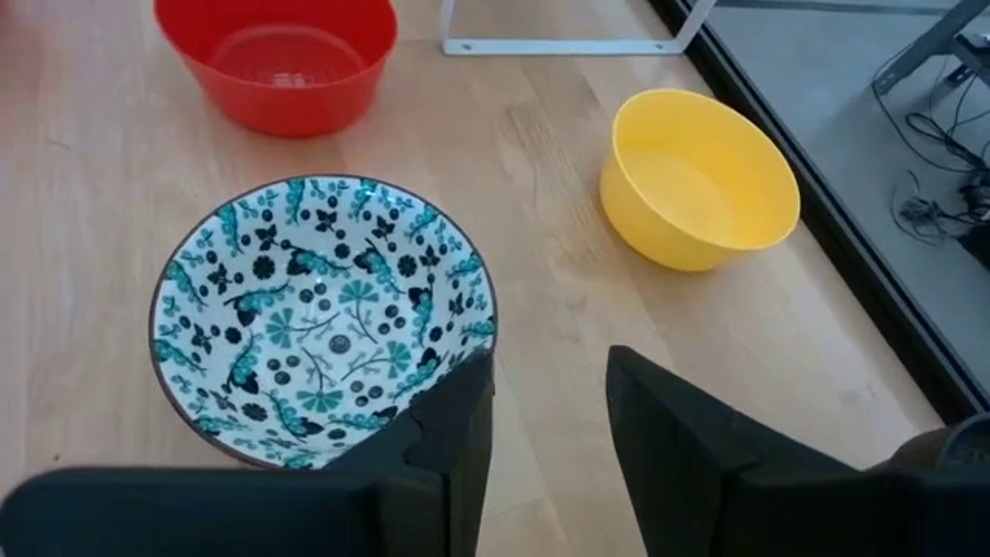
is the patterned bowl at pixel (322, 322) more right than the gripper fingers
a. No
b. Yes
a. No
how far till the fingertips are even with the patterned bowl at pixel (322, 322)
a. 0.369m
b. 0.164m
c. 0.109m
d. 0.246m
c. 0.109m
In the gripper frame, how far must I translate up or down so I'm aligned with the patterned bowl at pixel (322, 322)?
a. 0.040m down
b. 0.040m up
a. 0.040m down
